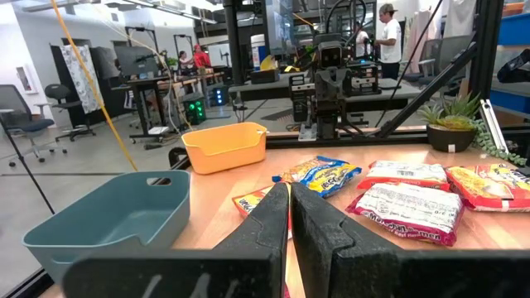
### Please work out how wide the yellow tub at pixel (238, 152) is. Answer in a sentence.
It's about 18.6 centimetres across.

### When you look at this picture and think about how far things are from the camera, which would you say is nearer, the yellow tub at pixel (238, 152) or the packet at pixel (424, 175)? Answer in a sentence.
The packet is closest.

